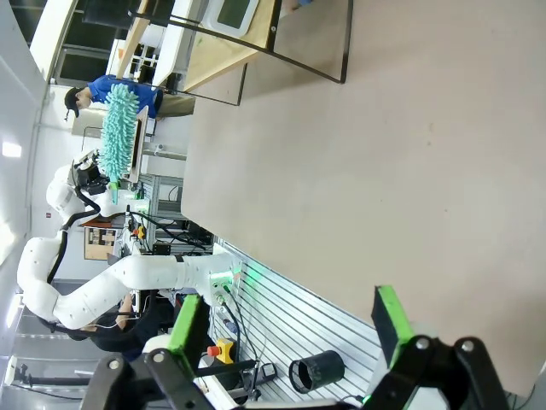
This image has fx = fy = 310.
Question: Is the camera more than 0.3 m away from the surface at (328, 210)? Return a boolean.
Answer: true

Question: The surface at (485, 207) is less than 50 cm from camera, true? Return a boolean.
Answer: true

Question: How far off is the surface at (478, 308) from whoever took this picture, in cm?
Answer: About 28.7 cm from the camera.

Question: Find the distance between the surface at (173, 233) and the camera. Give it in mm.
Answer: That's 2574 mm.

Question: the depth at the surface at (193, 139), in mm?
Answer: The depth is 1122 mm.

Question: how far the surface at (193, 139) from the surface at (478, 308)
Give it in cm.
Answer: Roughly 106.7 cm in a straight line.

